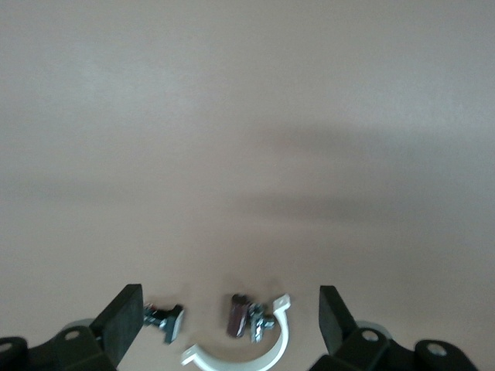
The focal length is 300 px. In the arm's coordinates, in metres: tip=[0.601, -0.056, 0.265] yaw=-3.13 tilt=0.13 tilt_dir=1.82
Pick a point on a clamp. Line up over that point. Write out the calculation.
Clamp: pixel (265, 358)
Spot straight below the gripper: (236, 193)
Gap right in the picture ≈ 0.039 m
Gap up in the picture ≈ -0.281 m
Picture right, in the arm's axes = (cos(yaw), sin(yaw)) = (cos(-3.13), sin(-3.13)) = (-1.000, -0.012)
Picture up, in the arm's axes = (-sin(yaw), cos(yaw)) = (0.012, -1.000)
Move = gap right × picture right + gap up × picture up = 0.039 × (-1.000, -0.012) + (-0.281) × (0.012, -1.000) = (-0.042, 0.281) m
New position = tip + move = (0.601, -0.056) + (-0.042, 0.281) = (0.559, 0.225) m
Distance to move = √((-0.042)² + 0.281²) = 0.284 m
Lined up to begin with (within 0.02 m)? 0.284 ≥ 0.02, so no
